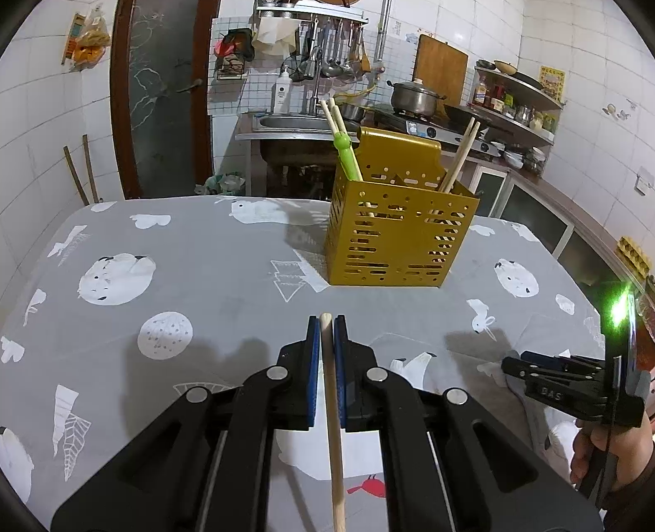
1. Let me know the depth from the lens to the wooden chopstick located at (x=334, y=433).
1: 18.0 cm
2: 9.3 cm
2
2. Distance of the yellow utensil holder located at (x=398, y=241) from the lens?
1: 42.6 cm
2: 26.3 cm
2
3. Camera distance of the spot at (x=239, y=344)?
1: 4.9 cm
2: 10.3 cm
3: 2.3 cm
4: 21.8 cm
4
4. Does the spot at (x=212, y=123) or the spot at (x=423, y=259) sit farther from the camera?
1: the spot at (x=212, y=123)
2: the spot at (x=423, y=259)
1
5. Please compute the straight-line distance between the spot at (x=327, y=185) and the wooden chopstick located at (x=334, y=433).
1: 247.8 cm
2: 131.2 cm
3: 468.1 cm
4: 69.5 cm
2
